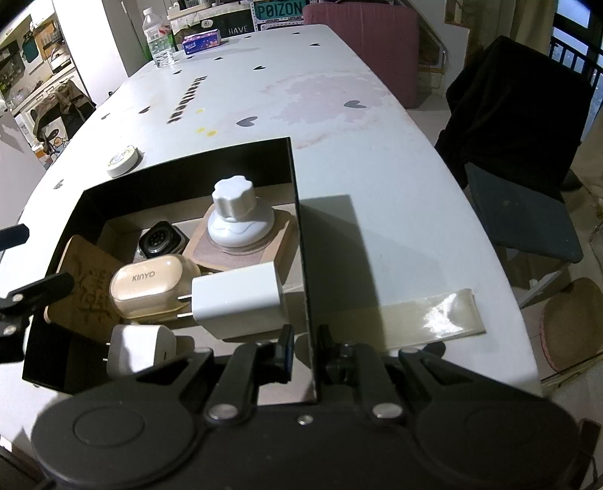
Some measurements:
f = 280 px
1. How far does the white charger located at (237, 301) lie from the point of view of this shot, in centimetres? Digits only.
14.3
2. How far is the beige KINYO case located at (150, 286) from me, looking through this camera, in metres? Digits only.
0.160
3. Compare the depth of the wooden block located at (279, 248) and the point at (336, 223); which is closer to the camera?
wooden block located at (279, 248)
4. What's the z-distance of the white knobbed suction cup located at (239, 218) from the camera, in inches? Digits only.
7.3
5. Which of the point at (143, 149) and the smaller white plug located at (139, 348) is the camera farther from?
point at (143, 149)
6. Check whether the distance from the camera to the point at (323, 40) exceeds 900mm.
no
